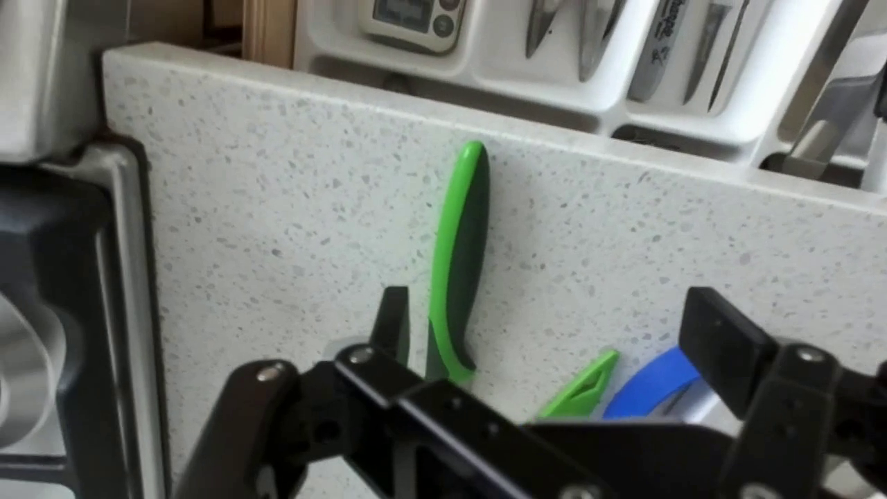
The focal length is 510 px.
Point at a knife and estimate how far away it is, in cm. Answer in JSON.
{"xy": [460, 244], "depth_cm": 20.3}
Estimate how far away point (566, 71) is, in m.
0.327
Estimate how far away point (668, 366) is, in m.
0.235
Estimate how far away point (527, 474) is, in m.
0.073
